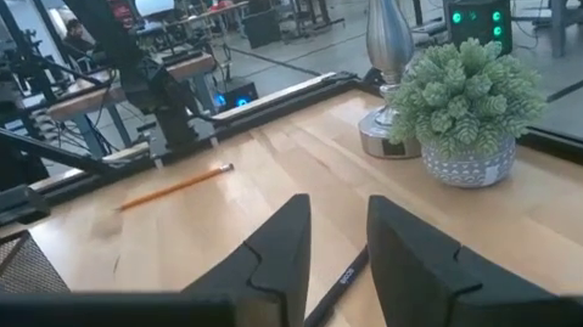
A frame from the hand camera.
In the actual world, the pen at (336, 288) is how far from point (505, 148)? [millimetres]
Answer: 214 millimetres
From this vantage point, how far off is the pen at (336, 288)? [millimetres]
Answer: 337 millimetres
If I drew a straight line from point (6, 265) to point (162, 141), how long would it be? [millimetres]
Answer: 413 millimetres
Can you measure point (245, 281) to point (328, 204)? [millimetres]
Answer: 408 millimetres
